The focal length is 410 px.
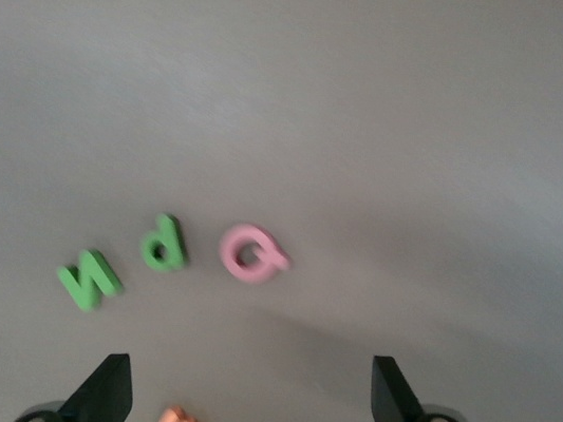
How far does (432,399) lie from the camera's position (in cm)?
24.6

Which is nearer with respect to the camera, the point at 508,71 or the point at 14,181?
the point at 508,71

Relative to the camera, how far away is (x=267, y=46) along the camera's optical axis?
23.5cm

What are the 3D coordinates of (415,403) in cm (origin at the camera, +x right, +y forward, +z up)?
(3.9, 11.6, -5.6)

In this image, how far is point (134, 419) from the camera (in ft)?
0.899

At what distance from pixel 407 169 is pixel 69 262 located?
0.221 meters

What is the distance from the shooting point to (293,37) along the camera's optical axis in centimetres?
23.2

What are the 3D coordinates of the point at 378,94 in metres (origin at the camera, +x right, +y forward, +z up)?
(0.054, 0.230, 0.065)

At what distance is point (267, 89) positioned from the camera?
0.237 meters

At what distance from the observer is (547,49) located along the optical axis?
21.7 centimetres

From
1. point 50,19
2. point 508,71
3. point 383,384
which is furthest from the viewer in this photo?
point 50,19

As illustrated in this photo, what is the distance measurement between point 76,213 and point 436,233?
0.223 meters

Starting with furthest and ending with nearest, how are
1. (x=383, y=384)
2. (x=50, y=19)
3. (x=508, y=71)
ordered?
(x=50, y=19) > (x=508, y=71) > (x=383, y=384)

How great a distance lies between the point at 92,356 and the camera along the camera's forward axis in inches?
10.72

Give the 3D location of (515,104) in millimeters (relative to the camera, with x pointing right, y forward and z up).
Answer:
(126, 222, 57)

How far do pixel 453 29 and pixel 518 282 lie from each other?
0.476 ft

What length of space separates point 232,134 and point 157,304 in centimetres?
11.9

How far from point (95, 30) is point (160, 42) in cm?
4.1

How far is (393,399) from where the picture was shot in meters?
0.119

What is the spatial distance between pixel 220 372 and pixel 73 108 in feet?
0.629

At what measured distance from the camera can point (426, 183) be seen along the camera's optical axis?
0.232 meters

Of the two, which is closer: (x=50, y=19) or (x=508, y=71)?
(x=508, y=71)
